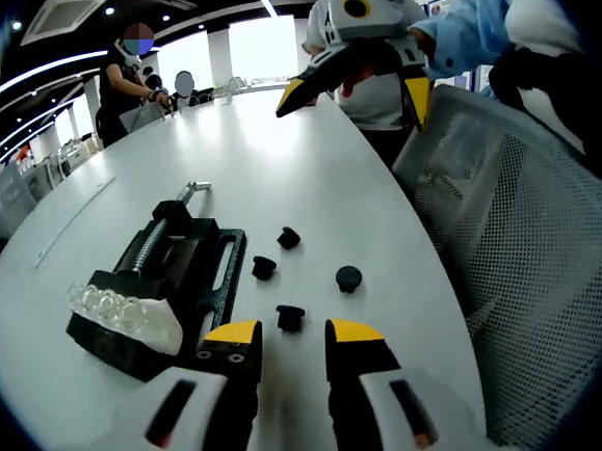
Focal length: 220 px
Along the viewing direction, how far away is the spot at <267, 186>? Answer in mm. Around 276 millimetres.
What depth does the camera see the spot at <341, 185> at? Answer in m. Around 0.270 metres.
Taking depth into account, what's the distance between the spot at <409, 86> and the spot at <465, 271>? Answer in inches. Around 6.6 inches.
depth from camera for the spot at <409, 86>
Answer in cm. Around 12.9 centimetres.
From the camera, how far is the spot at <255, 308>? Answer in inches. Around 5.8 inches.
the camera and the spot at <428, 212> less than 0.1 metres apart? No.
